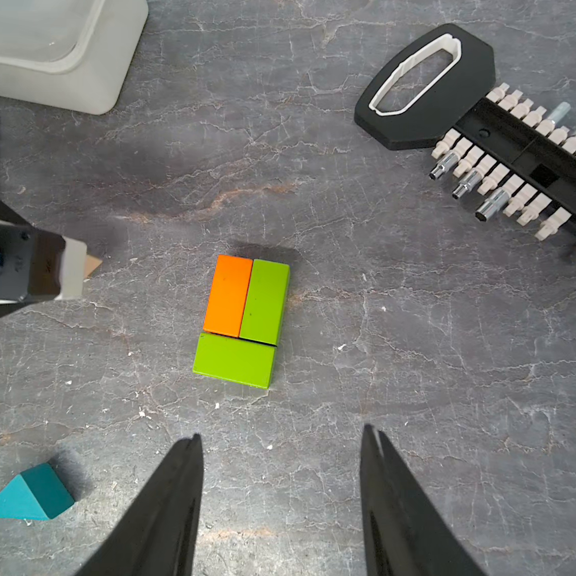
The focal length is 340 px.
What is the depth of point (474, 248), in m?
0.301
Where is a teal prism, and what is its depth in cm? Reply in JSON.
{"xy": [36, 497], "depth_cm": 25.4}
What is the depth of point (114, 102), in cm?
35.5
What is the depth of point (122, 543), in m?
0.064
